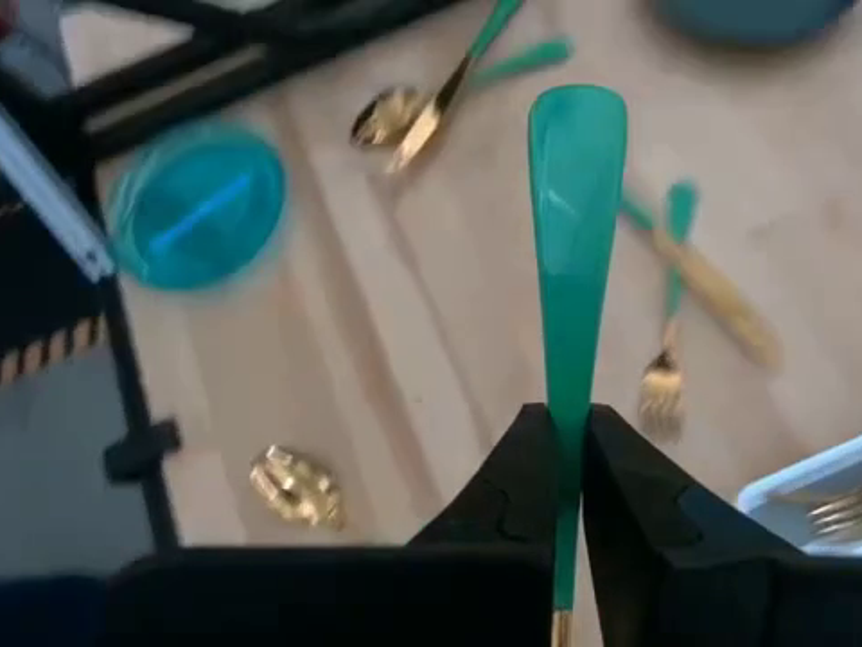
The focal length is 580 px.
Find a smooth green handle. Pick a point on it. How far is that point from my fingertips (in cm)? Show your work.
Where the fingertips would meet: pixel (567, 425), depth ≈ 10.9 cm
Smooth green handle: pixel (550, 53), depth ≈ 49.1 cm
Ahead = object depth - fingertip depth = 49.1 - 10.9 = 38.2 cm
Right of the fingertips ≈ 2.3 cm
Down from the fingertips ≈ -25.0 cm
Total distance = √(ahead² + right² + down²) = √(38.2² + 2.3² + (-25.0)²) = 45.7 cm
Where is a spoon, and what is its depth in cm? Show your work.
Pixel: (577, 117)
Edges: (577, 87), (577, 532)
Size in the image = 532 - 87 = 445 px
Real size ≈ 7.8 cm
Depth = focal length × real size / size in the image = 580 × 7.8 / 445 = 10.2 cm
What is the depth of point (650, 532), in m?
0.063
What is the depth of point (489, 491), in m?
0.070
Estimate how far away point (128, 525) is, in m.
0.414
